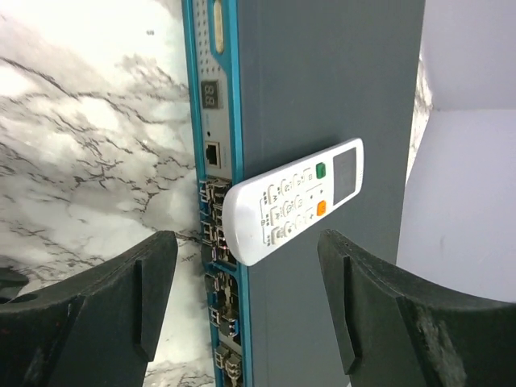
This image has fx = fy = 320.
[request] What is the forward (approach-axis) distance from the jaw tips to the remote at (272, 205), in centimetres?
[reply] 2.7cm
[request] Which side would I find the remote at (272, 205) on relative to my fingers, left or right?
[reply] Right
